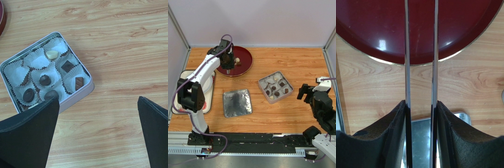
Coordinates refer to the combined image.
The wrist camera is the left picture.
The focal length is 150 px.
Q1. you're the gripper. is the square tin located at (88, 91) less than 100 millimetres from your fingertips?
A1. No.

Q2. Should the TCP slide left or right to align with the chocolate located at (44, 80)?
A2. Left.

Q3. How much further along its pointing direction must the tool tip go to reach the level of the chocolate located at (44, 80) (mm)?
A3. 169 millimetres.

